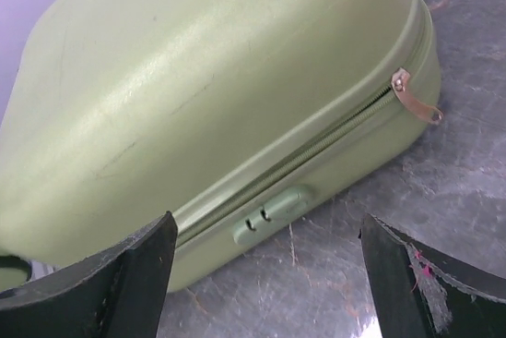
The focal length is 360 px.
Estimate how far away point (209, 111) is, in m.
0.230
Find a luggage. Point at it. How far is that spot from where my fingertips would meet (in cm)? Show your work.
Where the fingertips would meet: at (268, 225), depth: about 14.9 cm
Luggage: at (220, 90), depth: about 22.3 cm
Forward = object depth - fingertip depth = 22.3 - 14.9 = 7.4 cm
Right of the fingertips: about -3.0 cm
Down from the fingertips: about -7.3 cm
Total distance = sqrt(forward^2 + right^2 + down^2) = sqrt(7.4^2 + (-3.0)^2 + (-7.3)^2) = 10.8 cm
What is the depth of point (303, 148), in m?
0.265
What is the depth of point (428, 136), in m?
0.355
